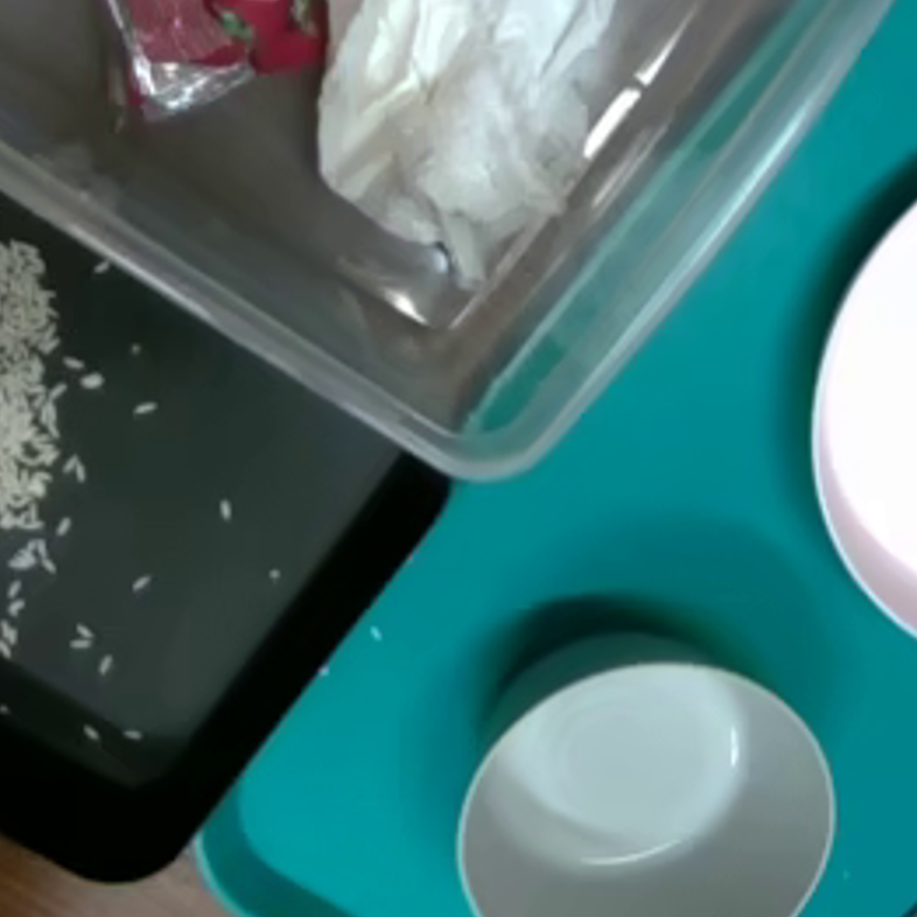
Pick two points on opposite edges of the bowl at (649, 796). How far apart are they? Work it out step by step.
Real span: about 12.0 cm
Edge pixels: (463, 805), (834, 805)
Span in the image = 834 - 463 = 371 px
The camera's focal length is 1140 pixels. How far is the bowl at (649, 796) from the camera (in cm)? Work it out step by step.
Distance from the camera = focal length * real span / span in the image = 1140 * 12.0 / 371 = 36.9 cm
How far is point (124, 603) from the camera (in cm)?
38.1
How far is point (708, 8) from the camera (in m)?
0.342
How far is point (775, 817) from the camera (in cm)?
38.5
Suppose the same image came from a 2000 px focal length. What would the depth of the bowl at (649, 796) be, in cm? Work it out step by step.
Distance from the camera = focal length * real span / span in the image = 2000 * 12.0 / 371 = 64.7 cm
